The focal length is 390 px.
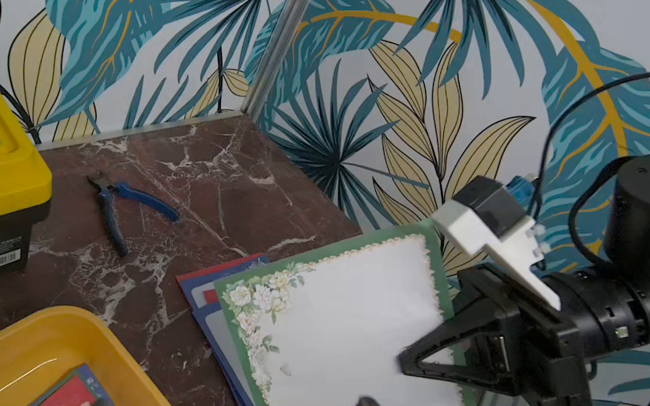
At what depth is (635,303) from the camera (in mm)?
325

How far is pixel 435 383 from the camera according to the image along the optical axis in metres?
0.343

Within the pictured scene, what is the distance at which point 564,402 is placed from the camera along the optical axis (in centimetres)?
30.3

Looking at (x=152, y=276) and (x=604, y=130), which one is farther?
(x=604, y=130)

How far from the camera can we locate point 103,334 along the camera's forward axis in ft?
1.175

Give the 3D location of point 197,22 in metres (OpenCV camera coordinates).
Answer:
(-0.240, -0.316, 0.689)

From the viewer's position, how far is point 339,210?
0.880 m

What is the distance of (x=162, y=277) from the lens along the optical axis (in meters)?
0.520

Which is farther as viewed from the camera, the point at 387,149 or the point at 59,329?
the point at 387,149

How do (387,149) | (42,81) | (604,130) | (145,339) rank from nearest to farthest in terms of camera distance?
(145,339) → (42,81) → (604,130) → (387,149)

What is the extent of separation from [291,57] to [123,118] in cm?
42.0

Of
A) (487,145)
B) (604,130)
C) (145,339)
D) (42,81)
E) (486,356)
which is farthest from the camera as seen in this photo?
(487,145)

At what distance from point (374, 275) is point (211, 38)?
620 mm

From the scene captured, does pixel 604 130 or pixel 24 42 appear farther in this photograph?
pixel 604 130

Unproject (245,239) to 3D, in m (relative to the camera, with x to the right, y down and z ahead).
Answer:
(-0.140, 0.060, 0.660)

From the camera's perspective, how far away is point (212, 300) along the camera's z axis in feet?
1.772

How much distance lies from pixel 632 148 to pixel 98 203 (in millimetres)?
785

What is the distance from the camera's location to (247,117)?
94.6cm

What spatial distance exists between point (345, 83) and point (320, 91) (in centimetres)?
6.4

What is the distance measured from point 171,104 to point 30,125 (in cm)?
28.7

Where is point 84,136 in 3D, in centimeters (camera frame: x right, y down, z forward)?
(-43.9, -11.4, 63.5)

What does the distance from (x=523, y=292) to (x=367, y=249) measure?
0.365 ft

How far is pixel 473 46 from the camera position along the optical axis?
0.741 metres
